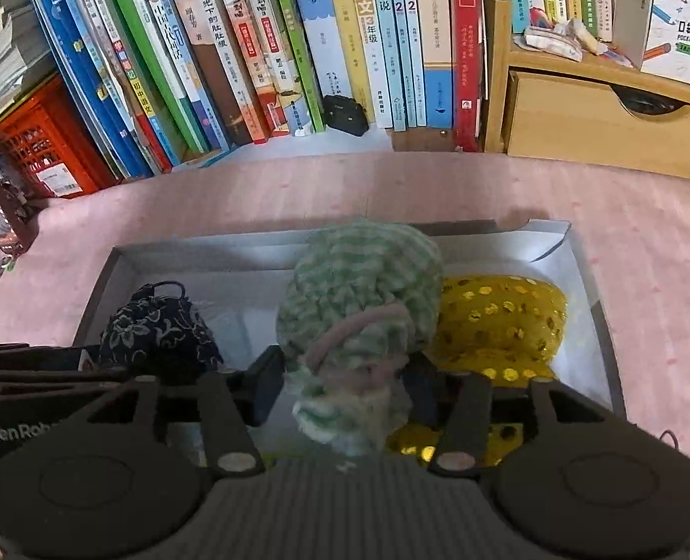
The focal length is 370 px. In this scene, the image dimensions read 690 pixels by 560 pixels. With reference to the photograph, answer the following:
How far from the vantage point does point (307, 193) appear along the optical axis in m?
0.270

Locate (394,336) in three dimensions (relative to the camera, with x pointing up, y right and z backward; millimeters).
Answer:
(-18, 15, -115)

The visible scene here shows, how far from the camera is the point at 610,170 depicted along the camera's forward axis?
236 mm

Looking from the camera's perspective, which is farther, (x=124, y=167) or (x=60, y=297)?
(x=124, y=167)

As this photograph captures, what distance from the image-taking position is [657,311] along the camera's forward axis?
0.172m

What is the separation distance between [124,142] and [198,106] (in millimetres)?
86

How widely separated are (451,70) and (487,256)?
6.18 inches

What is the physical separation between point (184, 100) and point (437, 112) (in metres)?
0.224

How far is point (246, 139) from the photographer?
0.327 m

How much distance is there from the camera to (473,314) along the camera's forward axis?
0.158m

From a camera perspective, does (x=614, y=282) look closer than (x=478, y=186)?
Yes

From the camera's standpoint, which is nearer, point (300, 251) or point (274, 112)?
point (300, 251)

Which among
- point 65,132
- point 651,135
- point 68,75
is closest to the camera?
point 651,135

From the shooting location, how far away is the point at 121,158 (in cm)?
31.7

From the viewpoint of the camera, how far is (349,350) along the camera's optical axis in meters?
0.114

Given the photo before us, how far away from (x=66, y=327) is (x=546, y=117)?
0.398m

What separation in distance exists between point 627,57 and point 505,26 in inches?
4.51

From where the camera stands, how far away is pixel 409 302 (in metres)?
0.121

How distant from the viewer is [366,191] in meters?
0.261

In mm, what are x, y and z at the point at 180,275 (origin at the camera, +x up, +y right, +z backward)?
(3, -114, -241)

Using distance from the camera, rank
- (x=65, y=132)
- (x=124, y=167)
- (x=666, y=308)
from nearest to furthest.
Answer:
1. (x=666, y=308)
2. (x=65, y=132)
3. (x=124, y=167)

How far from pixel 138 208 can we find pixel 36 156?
16.4 cm

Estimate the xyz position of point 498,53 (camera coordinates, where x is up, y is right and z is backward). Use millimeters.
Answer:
(150, 102, -201)
